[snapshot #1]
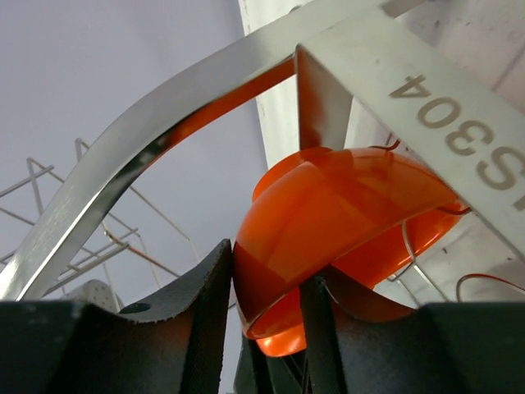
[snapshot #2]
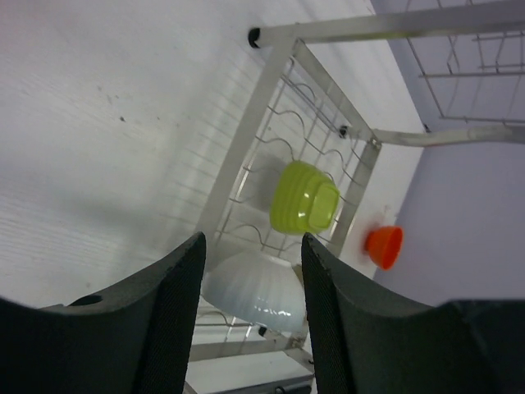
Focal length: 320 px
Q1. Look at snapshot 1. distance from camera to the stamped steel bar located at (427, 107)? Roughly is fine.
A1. around 83 mm

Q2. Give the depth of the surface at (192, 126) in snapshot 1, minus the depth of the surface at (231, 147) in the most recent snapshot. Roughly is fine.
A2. -233 mm

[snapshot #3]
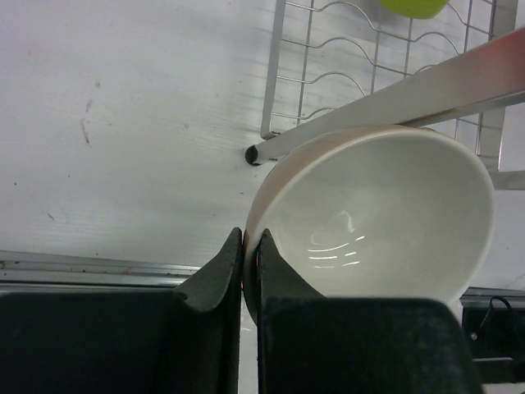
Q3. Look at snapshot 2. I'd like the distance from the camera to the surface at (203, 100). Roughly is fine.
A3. around 356 mm

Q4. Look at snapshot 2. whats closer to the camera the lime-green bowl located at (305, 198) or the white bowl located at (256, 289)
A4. the white bowl

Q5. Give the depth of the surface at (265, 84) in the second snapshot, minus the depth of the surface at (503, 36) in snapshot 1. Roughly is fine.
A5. 215 mm

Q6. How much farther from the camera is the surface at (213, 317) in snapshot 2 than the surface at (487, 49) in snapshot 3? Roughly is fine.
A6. 354 mm

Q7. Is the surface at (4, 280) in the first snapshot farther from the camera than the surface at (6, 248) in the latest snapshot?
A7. no

